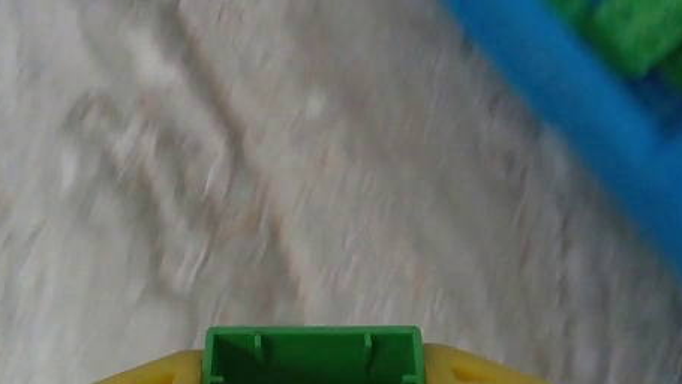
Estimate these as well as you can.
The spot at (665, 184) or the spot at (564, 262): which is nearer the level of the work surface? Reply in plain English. It's the spot at (564, 262).
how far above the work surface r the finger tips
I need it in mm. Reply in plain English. The drop is 158 mm.
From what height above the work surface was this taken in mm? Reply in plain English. The camera is at 257 mm.
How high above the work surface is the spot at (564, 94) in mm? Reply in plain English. Its height is 45 mm.
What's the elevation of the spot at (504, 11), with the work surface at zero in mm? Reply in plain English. It's 51 mm up.
